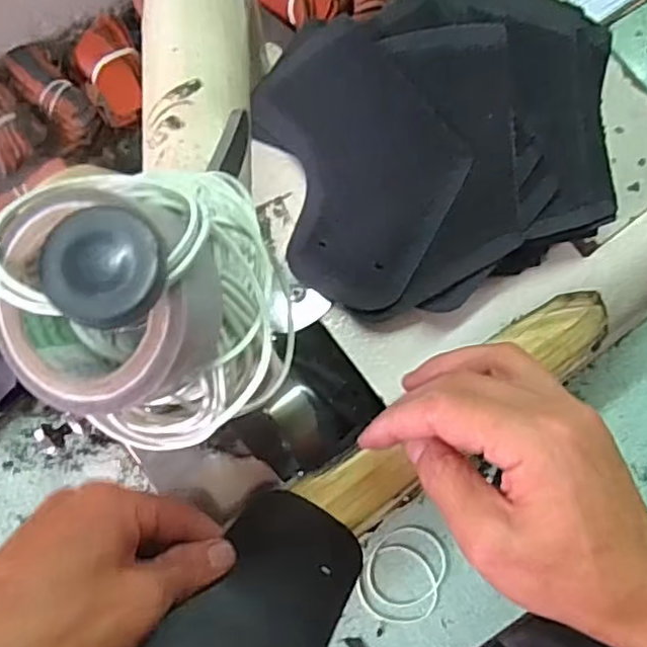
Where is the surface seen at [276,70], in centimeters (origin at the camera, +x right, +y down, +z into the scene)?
(-2.5, -13.6, 36.3)

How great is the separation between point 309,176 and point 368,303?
0.253 feet

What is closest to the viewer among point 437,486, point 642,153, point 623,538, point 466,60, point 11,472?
point 623,538

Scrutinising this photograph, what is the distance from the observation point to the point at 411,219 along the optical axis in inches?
12.88

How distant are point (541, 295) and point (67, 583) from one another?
260 millimetres

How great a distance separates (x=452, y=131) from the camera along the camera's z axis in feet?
1.063

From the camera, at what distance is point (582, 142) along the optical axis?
0.330 meters

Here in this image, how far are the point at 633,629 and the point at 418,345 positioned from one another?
161mm

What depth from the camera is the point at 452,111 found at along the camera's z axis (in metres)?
0.324

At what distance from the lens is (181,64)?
0.244 metres

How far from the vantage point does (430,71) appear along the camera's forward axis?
1.078ft

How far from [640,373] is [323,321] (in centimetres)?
27.4

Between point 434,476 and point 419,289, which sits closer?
point 434,476

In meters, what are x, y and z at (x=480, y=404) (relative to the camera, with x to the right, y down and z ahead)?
(0.060, 0.032, 0.247)

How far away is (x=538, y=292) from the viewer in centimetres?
34.1

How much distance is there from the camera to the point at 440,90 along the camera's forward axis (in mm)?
326

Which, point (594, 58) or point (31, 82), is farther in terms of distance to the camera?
point (31, 82)

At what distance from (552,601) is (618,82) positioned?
0.923 feet

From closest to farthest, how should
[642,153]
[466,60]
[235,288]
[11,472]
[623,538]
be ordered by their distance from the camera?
[235,288] < [623,538] < [466,60] < [642,153] < [11,472]

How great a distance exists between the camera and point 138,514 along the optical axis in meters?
0.269

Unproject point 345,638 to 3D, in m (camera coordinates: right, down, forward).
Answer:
(0.016, 0.221, 0.437)

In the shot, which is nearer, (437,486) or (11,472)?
(437,486)

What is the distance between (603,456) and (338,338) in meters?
0.144
